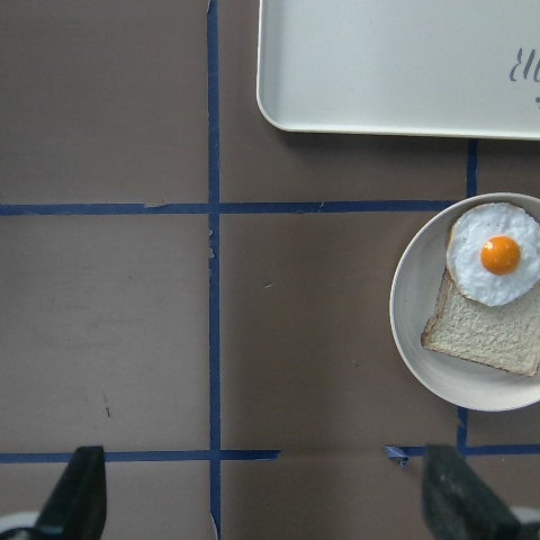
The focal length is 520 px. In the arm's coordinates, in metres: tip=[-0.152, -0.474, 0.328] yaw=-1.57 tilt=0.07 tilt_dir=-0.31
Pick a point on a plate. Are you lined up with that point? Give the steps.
Plate: at (465, 383)
Spot straight below the gripper: (228, 316)
Offset right in the picture ≈ 0.220 m
Offset up in the picture ≈ -0.066 m
Picture right, in the arm's axes = (cos(yaw), sin(yaw)) = (cos(-1.57), sin(-1.57)) = (0.001, -1.000)
Picture up, in the arm's axes = (-sin(yaw), cos(yaw)) = (1.000, 0.001)
Move = offset right × picture right + offset up × picture up = 0.220 × (0.001, -1.000) + (-0.066) × (1.000, 0.001) = (-0.066, -0.220) m
Goal = tip + move = (-0.152, -0.474) + (-0.066, -0.220) = (-0.218, -0.694) m
Distance to move = √((-0.066)² + (-0.220)²) = 0.230 m
Lined up (within 0.02 m)? 0.230 ≥ 0.02, so no
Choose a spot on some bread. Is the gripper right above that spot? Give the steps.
Bread: at (502, 336)
Spot straight below the gripper: (228, 316)
Offset right in the picture ≈ 0.250 m
Offset up in the picture ≈ -0.022 m
Picture right, in the arm's axes = (cos(yaw), sin(yaw)) = (cos(-1.57), sin(-1.57)) = (0.001, -1.000)
Picture up, in the arm's axes = (-sin(yaw), cos(yaw)) = (1.000, 0.001)
Move = offset right × picture right + offset up × picture up = 0.250 × (0.001, -1.000) + (-0.022) × (1.000, 0.001) = (-0.022, -0.250) m
Goal = tip + move = (-0.152, -0.474) + (-0.022, -0.250) = (-0.174, -0.724) m
Distance to move = √((-0.022)² + (-0.250)²) = 0.251 m
Lined up (within 0.02 m)? 0.251 ≥ 0.02, so no
